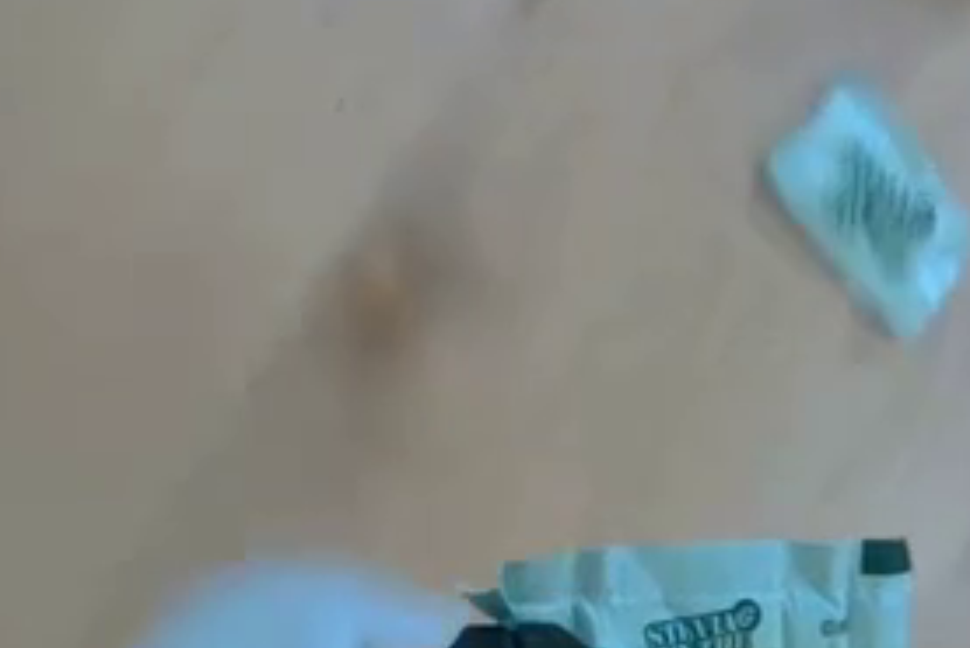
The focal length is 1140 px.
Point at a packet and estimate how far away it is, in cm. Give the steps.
Pixel: (859, 183)
Edges: (821, 255), (929, 166)
Apparent size = sqrt((929 - 821)**2 + (255 - 166)**2) = 140 px
Physical size ~ 3.7 cm
Depth = focal length * physical size / apparent size = 1140 * 3.7 / 140 = 30.1 cm
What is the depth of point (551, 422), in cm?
28.0
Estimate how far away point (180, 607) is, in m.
0.266
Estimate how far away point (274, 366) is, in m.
0.261
